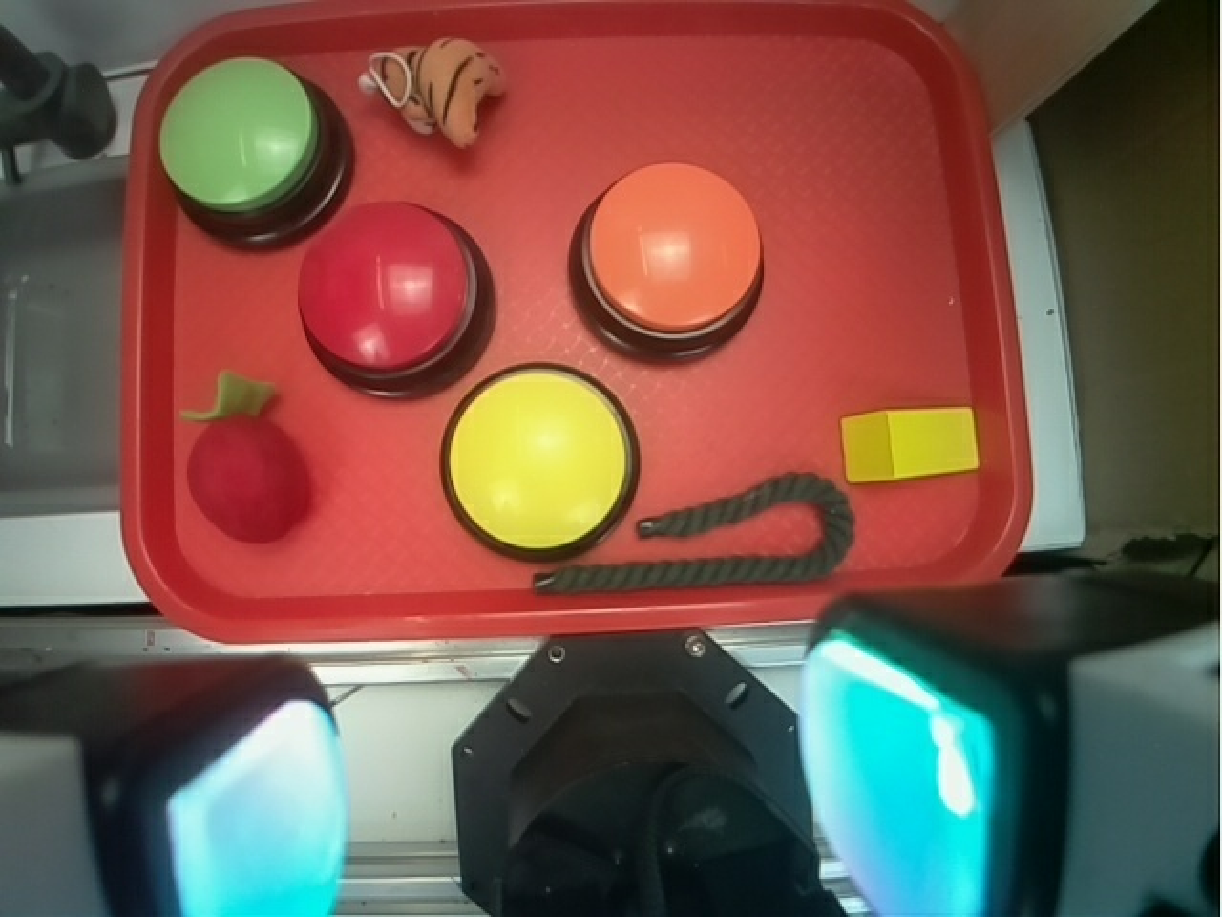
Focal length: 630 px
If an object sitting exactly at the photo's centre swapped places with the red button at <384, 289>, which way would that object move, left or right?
Left.

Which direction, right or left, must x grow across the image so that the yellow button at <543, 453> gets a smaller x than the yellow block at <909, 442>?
Right.

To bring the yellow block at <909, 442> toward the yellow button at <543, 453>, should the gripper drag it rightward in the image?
No.

